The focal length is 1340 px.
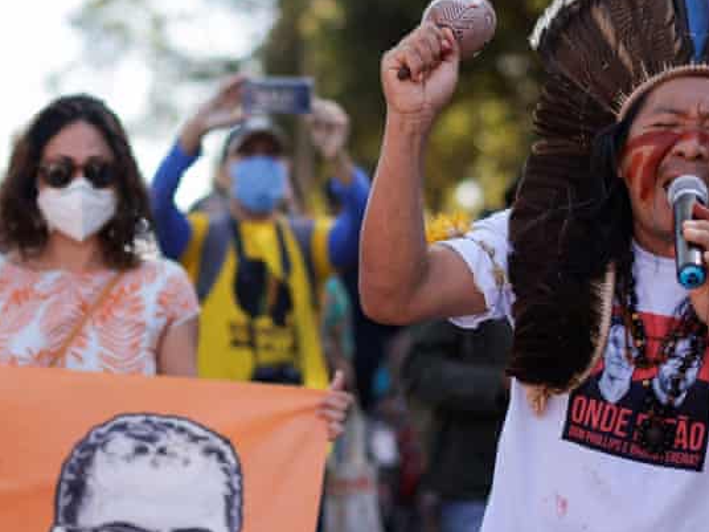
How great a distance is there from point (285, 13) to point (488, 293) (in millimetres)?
35609

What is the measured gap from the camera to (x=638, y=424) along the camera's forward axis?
8.22 ft

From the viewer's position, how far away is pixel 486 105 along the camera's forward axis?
87.0ft

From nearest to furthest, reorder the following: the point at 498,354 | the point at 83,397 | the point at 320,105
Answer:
the point at 83,397
the point at 498,354
the point at 320,105

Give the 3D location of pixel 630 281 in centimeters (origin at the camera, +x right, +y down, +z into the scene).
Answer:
(53, 3, 262)

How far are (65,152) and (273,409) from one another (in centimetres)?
109

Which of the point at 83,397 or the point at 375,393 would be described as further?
the point at 375,393

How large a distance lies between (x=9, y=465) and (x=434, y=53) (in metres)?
1.86

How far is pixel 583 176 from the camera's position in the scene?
8.75ft

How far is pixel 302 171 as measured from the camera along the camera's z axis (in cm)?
3250

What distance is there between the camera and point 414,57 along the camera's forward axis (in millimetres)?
2330

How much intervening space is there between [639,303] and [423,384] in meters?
2.44

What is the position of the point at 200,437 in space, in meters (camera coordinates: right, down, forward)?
(-0.41, 0.46, 3.59)

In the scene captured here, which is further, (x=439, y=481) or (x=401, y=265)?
(x=439, y=481)

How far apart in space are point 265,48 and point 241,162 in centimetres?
3409

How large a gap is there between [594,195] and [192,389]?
4.68 feet

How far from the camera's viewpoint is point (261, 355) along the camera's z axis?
5578 millimetres

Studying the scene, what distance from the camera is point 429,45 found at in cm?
234

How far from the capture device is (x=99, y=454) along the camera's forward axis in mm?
3575

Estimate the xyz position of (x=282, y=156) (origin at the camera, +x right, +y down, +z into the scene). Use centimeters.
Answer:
(-35, -53, 648)

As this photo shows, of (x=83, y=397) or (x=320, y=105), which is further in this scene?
(x=320, y=105)

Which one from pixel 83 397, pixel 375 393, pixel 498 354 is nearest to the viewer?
pixel 83 397

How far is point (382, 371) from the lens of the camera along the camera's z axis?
9712 millimetres
